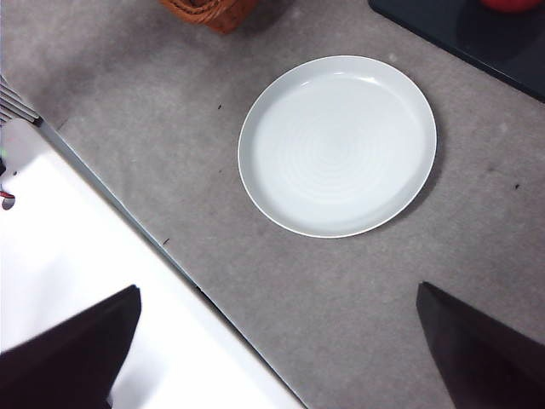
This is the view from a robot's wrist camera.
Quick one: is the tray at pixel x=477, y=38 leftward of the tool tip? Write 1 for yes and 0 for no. 0
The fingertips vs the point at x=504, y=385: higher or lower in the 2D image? higher
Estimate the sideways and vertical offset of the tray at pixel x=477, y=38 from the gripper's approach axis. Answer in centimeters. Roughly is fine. 19 cm to the right, then 9 cm up
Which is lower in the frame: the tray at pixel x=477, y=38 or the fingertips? the fingertips
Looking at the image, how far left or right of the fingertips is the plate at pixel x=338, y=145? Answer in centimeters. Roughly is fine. 6 cm to the right
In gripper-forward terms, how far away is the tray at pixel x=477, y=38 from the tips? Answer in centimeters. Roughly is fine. 29 cm
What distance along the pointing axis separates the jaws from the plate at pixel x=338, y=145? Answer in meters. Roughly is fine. 0.27 m
